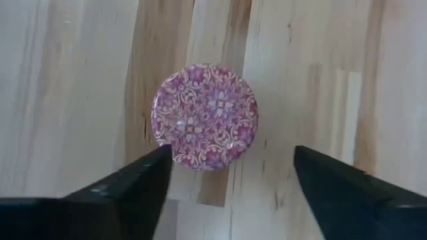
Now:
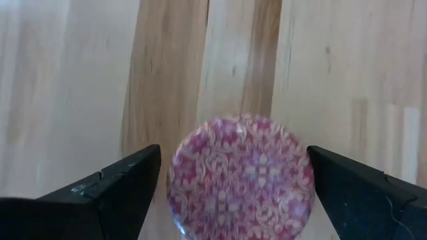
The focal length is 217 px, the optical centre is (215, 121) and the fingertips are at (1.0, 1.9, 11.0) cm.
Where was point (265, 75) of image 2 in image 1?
[238, 47]
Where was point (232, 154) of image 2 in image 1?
[200, 90]
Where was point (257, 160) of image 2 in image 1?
[217, 96]
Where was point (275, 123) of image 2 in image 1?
[233, 72]
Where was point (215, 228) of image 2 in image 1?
[184, 143]
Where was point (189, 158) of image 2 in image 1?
[169, 91]
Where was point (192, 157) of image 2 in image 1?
[171, 91]
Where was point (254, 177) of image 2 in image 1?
[214, 108]
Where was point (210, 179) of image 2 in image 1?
[183, 108]
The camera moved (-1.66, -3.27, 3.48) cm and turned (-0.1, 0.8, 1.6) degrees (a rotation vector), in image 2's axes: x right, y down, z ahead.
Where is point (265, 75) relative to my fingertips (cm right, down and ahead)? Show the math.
Match in image 1: (238, 47)
Lens distortion: small
Without the rotation = (238, 47) rotated by (0.1, -0.8, -1.6) degrees = (233, 46)
Shift in x = 233 - 265 = -32 px
Pixels from centre = 233 - 215 = 18 px
Depth = (focal length · move right - pixels from centre · move ahead) / shift = (217 · (-1.66) - 18 · 3.48) / (-32) = (-360.22 - 62.64) / (-32) = -422.86 / (-32) = 13.2 cm
Right of the camera = (x - centre x) · depth / focal length = (265 - 215) · 13.2 / 217 = 3.0 cm
Down from the camera = (y - centre y) · depth / focal length = (75 - 121) · 13.2 / 217 = -2.8 cm
Offset = (right, down, depth) - fingertips = (3.0, -2.8, 13.2) - (1.0, 1.9, 11.0) = (2.0, -4.7, 2.2) cm
Between the fingers? no
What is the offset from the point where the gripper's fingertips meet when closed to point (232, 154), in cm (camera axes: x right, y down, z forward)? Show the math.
Match in image 1: (200, 90)
Lens distortion: small
Without the rotation = (200, 90) rotated by (0.1, -0.8, -1.6) degrees = (196, 90)
Shift in y = 90 - 154 = -64 px
Pixels from centre = 90 - 121 = -31 px
Depth = (focal length · move down - pixels from centre · move ahead) / shift = (217 · (-3.27) - (-31) · 3.48) / (-64) = (-709.59 - (-107.88)) / (-64) = -601.71 / (-64) = 9.4 cm
Right of the camera = (x - centre x) · depth / focal length = (232 - 215) · 9.4 / 217 = 0.7 cm
Down from the camera = (y - centre y) · depth / focal length = (154 - 121) · 9.4 / 217 = 1.4 cm
Offset = (right, down, depth) - fingertips = (0.7, 1.4, 9.4) - (1.0, 1.9, 11.0) = (-0.3, -0.5, -1.6) cm
Between the fingers? yes
